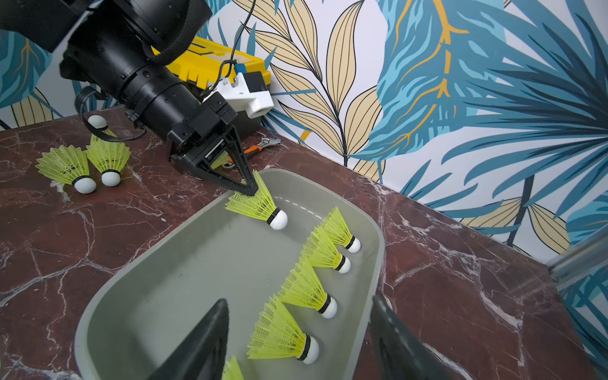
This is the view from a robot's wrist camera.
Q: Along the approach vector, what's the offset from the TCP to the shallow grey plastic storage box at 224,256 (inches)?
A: 7.6
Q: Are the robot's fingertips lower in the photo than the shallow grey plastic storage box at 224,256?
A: yes
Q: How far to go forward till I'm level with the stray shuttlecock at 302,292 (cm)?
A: 13.0
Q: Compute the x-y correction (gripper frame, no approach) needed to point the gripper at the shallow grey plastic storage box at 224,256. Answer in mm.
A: 119 to the left, 153 down
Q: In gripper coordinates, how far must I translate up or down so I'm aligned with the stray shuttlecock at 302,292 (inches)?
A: 5.9 down
